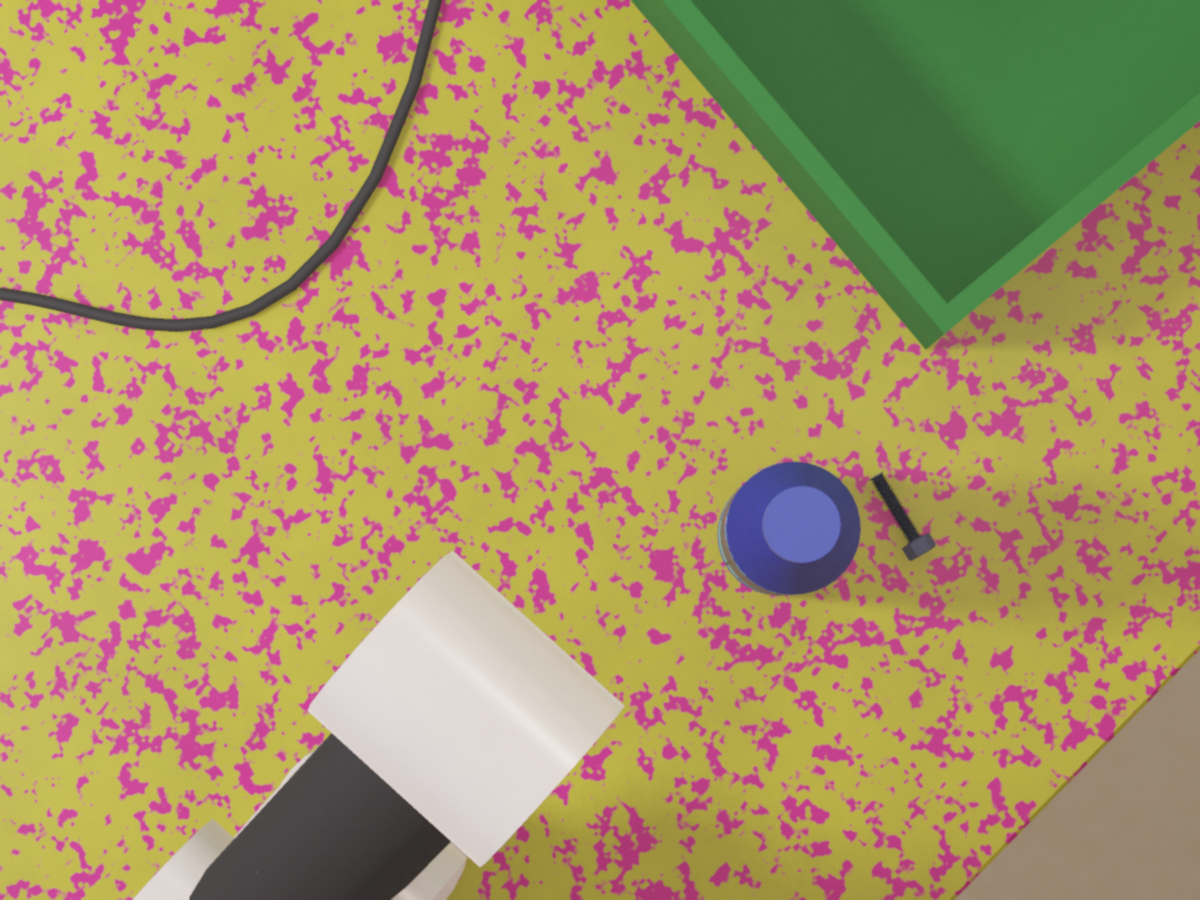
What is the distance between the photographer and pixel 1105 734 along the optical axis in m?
1.299

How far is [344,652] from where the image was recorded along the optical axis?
1.302 meters

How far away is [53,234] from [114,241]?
1.10 inches

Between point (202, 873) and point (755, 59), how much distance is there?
18.93 inches

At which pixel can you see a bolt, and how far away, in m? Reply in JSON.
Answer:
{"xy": [903, 520], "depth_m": 1.295}

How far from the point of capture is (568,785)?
1.298m

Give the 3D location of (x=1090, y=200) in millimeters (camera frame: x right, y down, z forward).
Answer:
(209, -107, 1236)

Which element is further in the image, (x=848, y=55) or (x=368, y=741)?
(x=848, y=55)

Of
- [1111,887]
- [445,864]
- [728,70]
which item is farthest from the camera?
[1111,887]

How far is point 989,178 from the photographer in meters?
1.309

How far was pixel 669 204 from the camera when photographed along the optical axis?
131.2 centimetres

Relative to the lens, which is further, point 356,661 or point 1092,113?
point 1092,113

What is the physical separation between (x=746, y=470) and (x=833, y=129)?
15.9 centimetres

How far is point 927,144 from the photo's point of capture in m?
1.310

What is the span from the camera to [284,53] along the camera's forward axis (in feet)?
4.321

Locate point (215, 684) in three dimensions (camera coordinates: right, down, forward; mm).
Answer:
(-173, 105, 1302)

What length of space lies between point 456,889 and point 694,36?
39.2 centimetres

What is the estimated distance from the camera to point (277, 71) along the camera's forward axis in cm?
131.7
